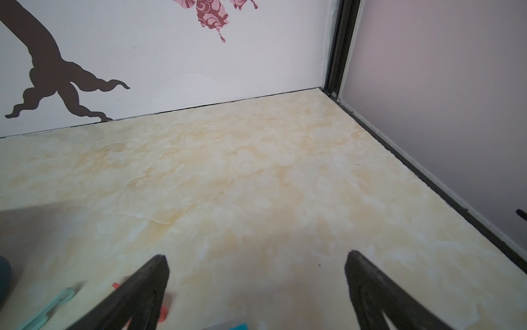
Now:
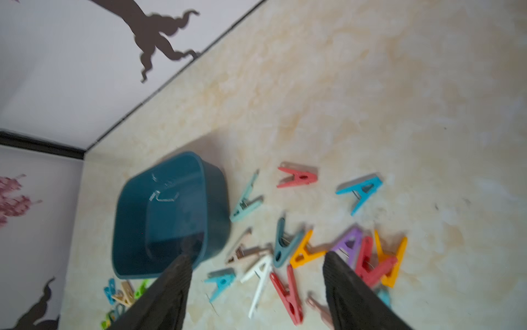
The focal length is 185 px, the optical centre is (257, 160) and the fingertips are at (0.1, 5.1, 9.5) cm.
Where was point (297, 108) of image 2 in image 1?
[182, 204]
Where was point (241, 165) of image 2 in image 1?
[61, 268]
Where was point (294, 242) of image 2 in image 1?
out of view
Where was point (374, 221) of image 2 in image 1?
out of view
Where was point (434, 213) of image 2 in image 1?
out of view
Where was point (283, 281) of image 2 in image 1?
out of view
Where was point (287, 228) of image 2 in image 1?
out of view
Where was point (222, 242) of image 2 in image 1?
out of view
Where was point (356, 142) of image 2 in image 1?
[234, 265]
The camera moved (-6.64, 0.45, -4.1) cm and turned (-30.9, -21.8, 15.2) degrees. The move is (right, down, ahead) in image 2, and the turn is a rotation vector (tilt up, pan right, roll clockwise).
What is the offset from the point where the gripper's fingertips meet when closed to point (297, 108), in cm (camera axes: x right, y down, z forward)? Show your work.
In image 1: (182, 204)
Lens distortion: small
Corrected for the turn = (182, 204) rotated by (30.9, 21.8, -15.2) degrees = (257, 110)
Disparity in x = 257 - 297 = -40 px
Pixels from centre = 257 - 257 = 0 px
Depth = (focal length · move right - pixels from centre · move ahead) / disparity = (185 · (-6.64) - 0 · (-4.1)) / (-40) = (-1228.4 - 0) / (-40) = -1228.4 / (-40) = 30.7 cm
Right of the camera ≈ 6.6 cm
Down from the camera ≈ -8.1 cm
From the fingertips = (right, down, depth) - fingertips = (6.6, -8.1, 30.7) - (0.1, 5.1, 9.5) = (6.5, -13.2, 21.2) cm
If I closed now, would that point be between the fingertips? no
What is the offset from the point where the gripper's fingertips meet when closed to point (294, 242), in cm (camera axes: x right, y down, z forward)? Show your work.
In image 1: out of view, so can't triangulate
Depth ≈ 24.5 cm
Right of the camera ≈ 4.8 cm
Down from the camera ≈ 10.1 cm
From the fingertips = (right, down, depth) - fingertips = (4.8, 10.1, 24.5) - (0.1, 5.1, 9.5) = (4.7, 5.0, 15.0) cm
If I closed now, would that point be between the fingertips? no
